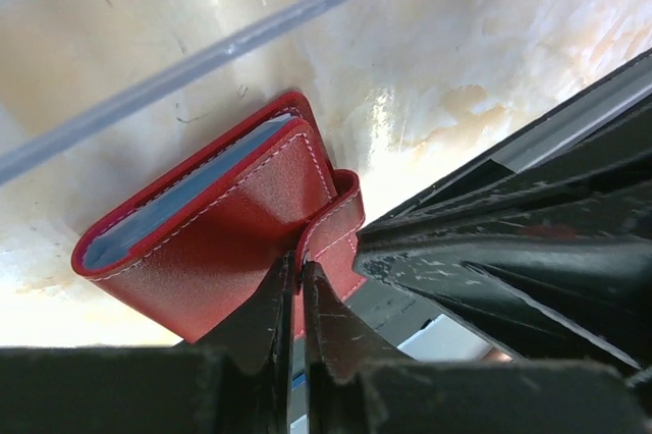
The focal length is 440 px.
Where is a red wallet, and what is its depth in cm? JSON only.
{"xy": [255, 201], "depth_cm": 13.0}
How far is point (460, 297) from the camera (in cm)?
13.8
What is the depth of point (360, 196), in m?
0.156
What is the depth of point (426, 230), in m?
0.127
